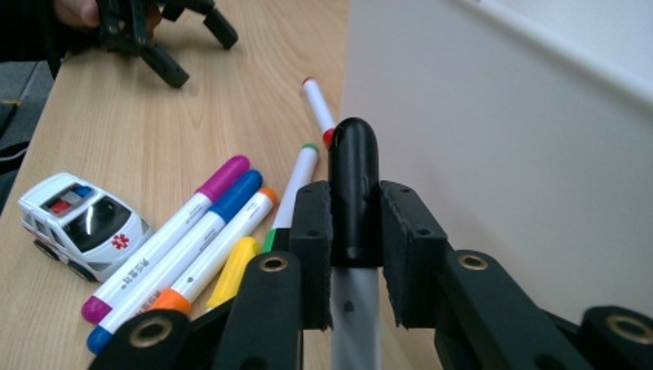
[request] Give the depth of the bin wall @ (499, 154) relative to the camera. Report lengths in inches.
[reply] 4.7 inches.
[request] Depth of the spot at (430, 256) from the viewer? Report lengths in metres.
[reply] Maybe 0.074 metres.
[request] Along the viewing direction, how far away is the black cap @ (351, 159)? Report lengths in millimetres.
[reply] Maybe 112 millimetres.
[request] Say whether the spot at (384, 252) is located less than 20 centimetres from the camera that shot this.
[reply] yes
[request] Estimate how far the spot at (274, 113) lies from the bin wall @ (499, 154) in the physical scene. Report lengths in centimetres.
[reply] My estimate is 22.7 centimetres.
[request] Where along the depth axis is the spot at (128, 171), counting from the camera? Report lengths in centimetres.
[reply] I'd say 24.7 centimetres.
